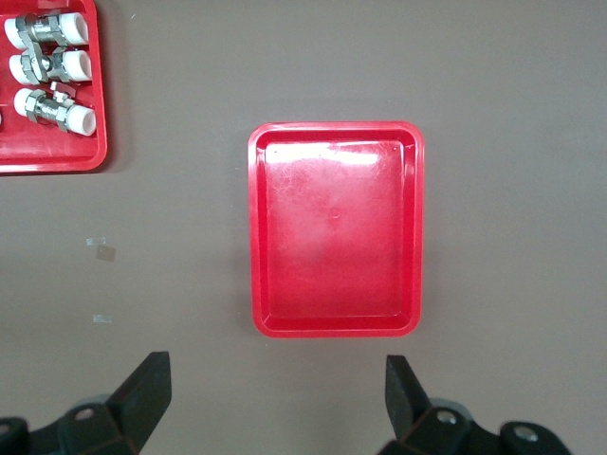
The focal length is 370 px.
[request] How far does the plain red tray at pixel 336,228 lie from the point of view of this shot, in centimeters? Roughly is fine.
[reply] approximately 59 centimeters
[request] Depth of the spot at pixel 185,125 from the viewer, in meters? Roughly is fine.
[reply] approximately 0.57 meters
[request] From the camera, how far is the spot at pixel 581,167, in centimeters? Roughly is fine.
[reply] approximately 57 centimeters
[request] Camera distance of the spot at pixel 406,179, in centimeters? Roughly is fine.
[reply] approximately 57 centimeters
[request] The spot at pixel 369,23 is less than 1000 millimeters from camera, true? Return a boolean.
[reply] true
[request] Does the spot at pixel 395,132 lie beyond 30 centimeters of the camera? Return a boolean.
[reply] true
